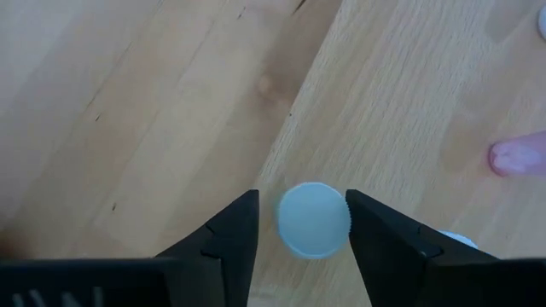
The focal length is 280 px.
the pink bottle side relative to gripper (left/right) = Right.
camera-to-pink bottle distance = 0.154m.
lateral gap from the gripper to the round white cap = Right 0.003m.
